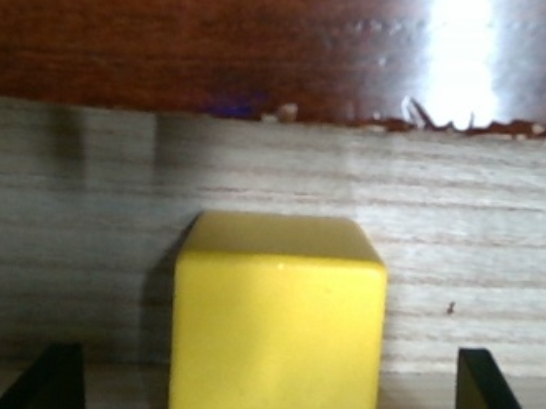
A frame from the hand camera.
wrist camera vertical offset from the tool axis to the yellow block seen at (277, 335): up by 0.5 inches
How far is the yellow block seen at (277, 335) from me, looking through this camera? about 5.9 inches
